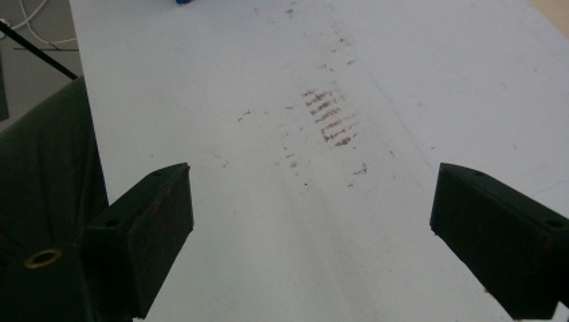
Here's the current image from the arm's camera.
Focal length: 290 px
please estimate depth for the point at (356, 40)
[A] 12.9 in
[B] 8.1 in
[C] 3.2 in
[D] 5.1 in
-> A
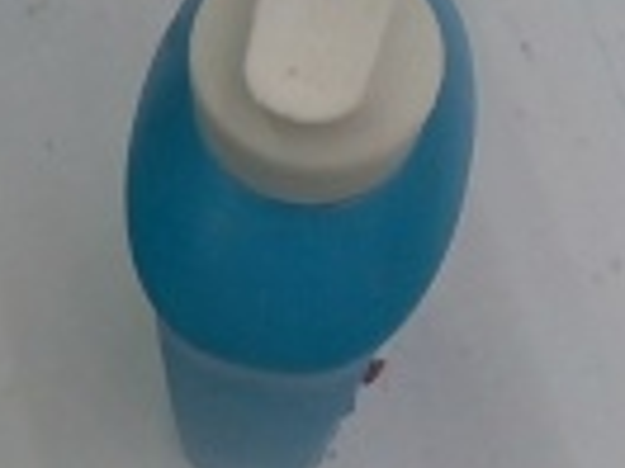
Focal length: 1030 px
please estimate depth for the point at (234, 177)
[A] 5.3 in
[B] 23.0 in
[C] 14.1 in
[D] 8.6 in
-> A
